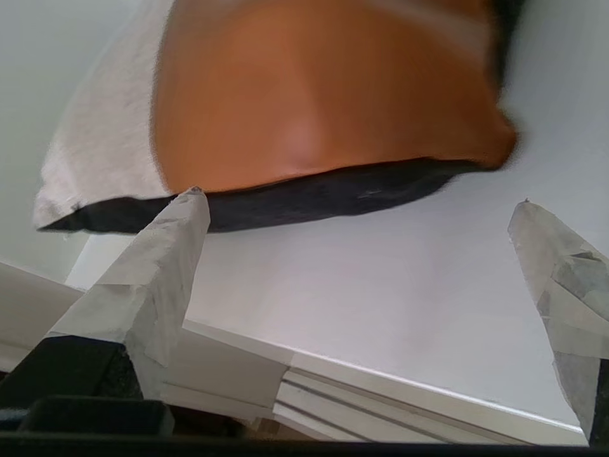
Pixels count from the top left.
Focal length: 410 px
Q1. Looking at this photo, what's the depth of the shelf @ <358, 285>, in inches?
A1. Roughly 8.4 in.

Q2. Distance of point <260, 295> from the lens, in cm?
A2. I'd estimate 26.3 cm.

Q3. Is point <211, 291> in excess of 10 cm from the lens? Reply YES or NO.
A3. YES.

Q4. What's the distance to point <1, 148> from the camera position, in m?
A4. Maybe 0.484 m.

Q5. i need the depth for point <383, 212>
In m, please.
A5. It's 0.224 m away.

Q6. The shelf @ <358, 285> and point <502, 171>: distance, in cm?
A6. I get 9.0 cm.

